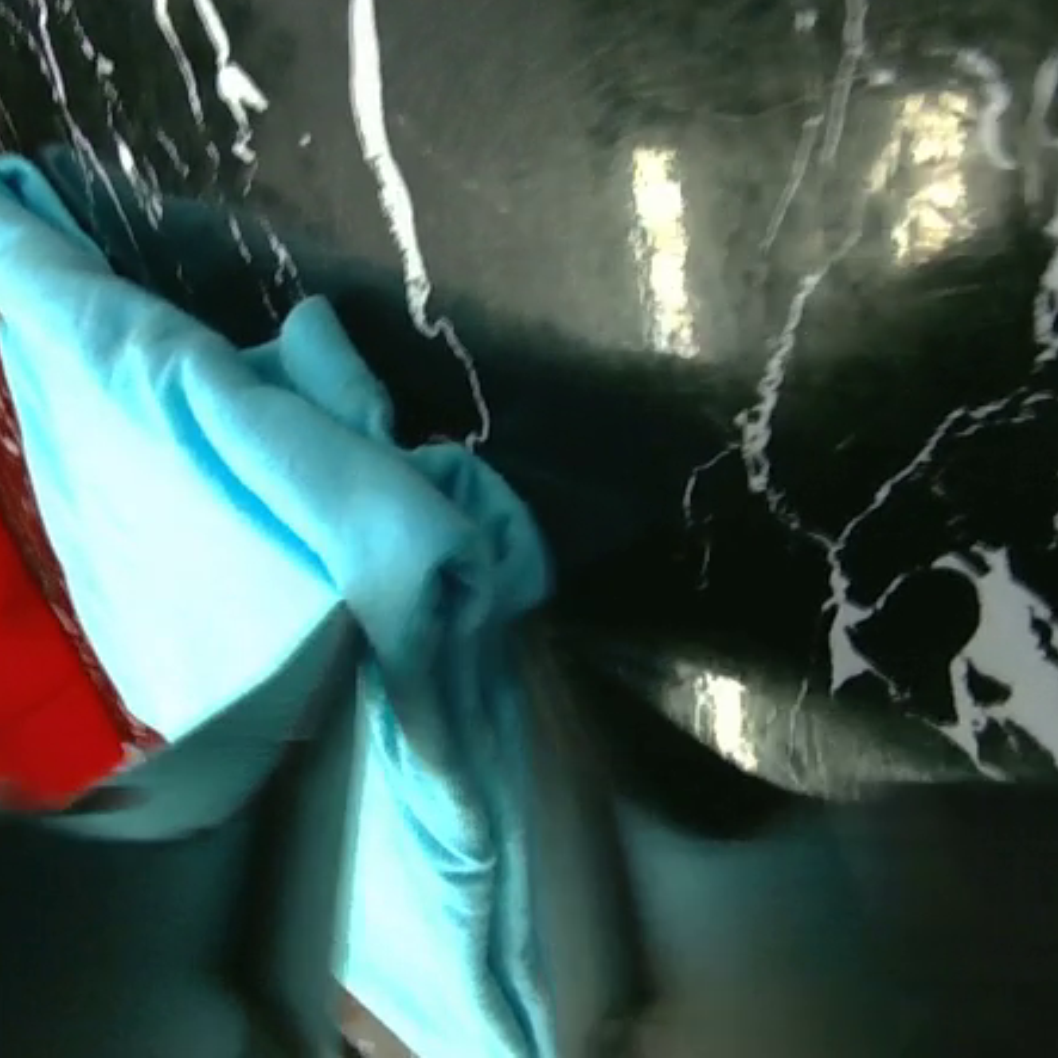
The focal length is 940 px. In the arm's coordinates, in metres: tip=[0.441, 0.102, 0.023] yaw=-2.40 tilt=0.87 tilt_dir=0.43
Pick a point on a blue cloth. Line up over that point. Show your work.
Blue cloth: pixel (228, 490)
Where the gripper would land: (507, 575)
Error right in the picture ≈ -0.041 m
Error up in the picture ≈ 0.010 m
Picture right, in the arm's axes = (cos(yaw), sin(yaw)) = (cos(-2.40), sin(-2.40)) = (-0.737, -0.675)
Picture up, in the arm's axes = (-sin(yaw), cos(yaw)) = (0.675, -0.737)
Move = error right · picture right + error up · picture up = -0.041 · (-0.737, -0.675) + 0.010 · (0.675, -0.737) = (0.037, 0.020) m
Goal = tip + move = (0.441, 0.102) + (0.037, 0.020) = (0.478, 0.122) m
Distance to move = √(0.037² + 0.020²) = 0.042 m
Lined up to begin with (within 0.02 m)? 0.042 ≥ 0.02, so no
